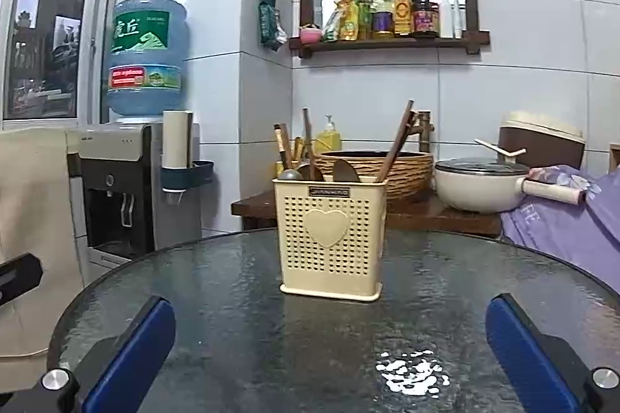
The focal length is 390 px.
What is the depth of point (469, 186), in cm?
96.6
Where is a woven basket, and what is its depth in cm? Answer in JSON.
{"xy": [411, 172], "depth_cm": 109.0}
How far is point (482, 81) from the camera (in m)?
1.328
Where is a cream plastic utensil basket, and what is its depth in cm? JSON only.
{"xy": [331, 225], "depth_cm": 48.4}
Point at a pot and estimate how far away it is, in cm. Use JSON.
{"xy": [477, 185], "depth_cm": 95.2}
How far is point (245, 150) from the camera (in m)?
1.259
